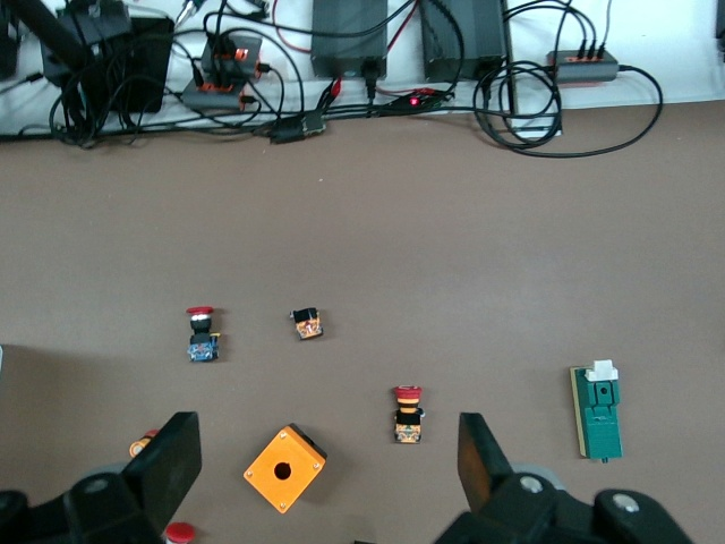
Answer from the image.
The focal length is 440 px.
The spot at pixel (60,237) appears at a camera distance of 69.2 centimeters.
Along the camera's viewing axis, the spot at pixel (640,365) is 62.4 centimeters out.
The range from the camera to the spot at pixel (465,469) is 14.1 centimeters.
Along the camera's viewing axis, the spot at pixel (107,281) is 67.6 centimeters out.
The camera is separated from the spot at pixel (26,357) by 66.1 centimeters.
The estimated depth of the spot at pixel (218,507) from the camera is 61.3 centimeters.
